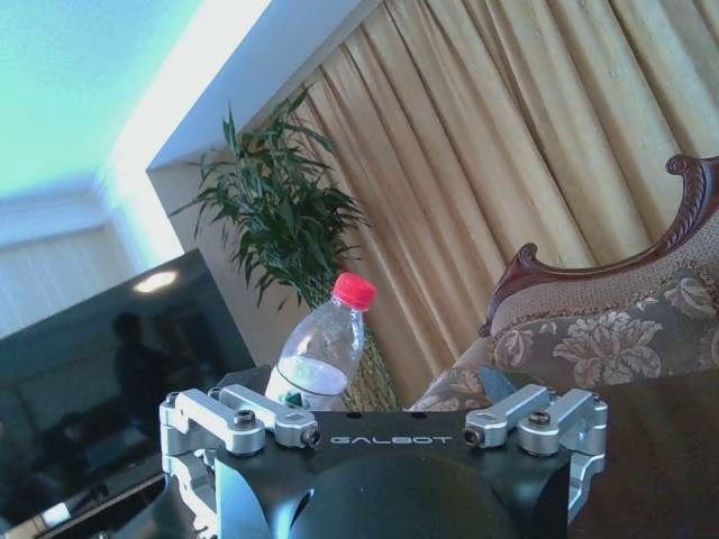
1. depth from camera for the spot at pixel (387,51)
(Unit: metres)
2.427
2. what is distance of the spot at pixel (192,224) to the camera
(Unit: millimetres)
2853
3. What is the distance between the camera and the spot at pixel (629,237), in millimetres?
1986
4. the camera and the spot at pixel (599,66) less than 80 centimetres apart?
nope
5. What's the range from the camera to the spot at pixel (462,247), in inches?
97.9
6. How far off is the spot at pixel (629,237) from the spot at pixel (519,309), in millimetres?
737
